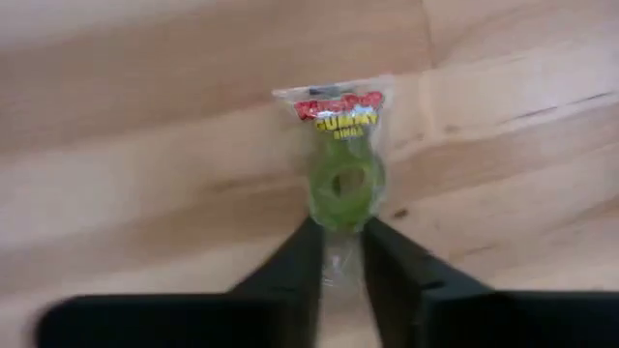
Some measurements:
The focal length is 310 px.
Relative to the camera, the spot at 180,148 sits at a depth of 10.1 cm.
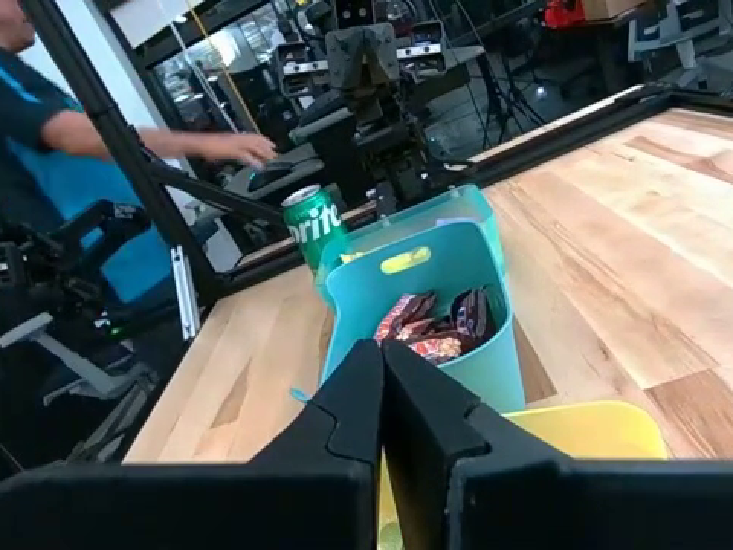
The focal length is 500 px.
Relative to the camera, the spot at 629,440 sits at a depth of 21.3 cm.
